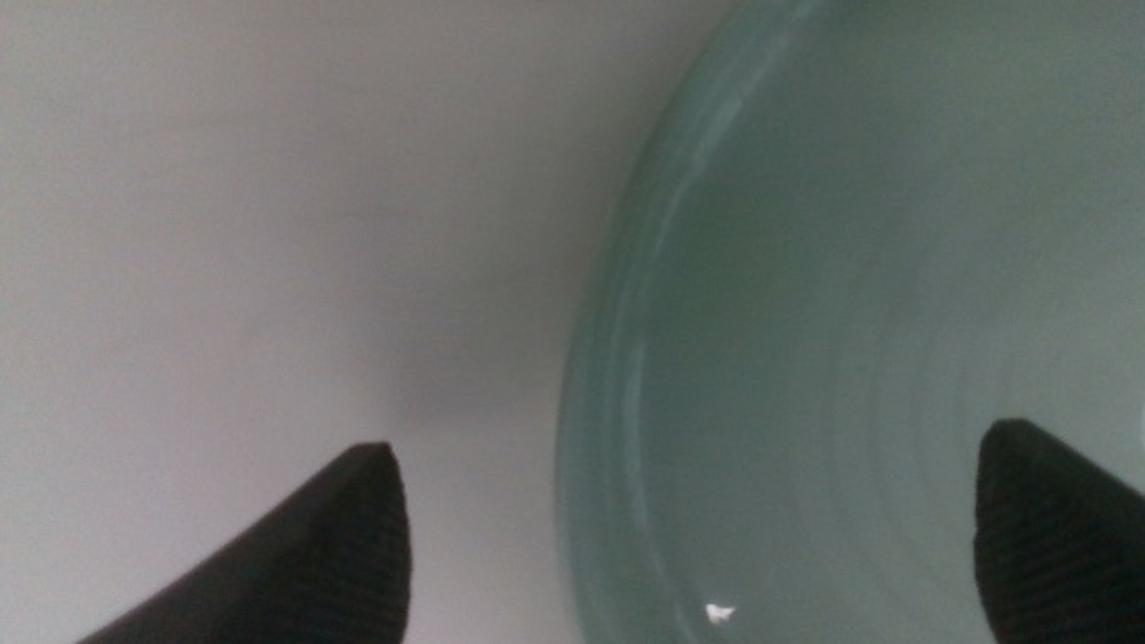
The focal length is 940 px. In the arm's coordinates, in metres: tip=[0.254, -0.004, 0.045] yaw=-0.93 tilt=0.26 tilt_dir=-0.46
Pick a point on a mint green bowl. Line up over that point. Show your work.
Mint green bowl: pixel (976, 218)
Going straight down, the gripper lands at: (650, 421)
Gap right in the picture ~ 0.053 m
Gap up in the picture ~ 0.029 m
Picture right, in the arm's axes = (cos(yaw), sin(yaw)) = (cos(-0.93), sin(-0.93)) = (0.598, -0.802)
Picture up, in the arm's axes = (-sin(yaw), cos(yaw)) = (0.802, 0.598)
Move = gap right * picture right + gap up * picture up = 0.053 * (0.598, -0.802) + 0.029 * (0.802, 0.598) = (0.055, -0.025) m
New position = tip + move = (0.254, -0.004) + (0.055, -0.025) = (0.309, -0.029) m
Distance to move = sqrt(0.055**2 + (-0.025)**2) = 0.060 m
Lined up before moving (within 0.02 m)? 0.060 >= 0.02, so no
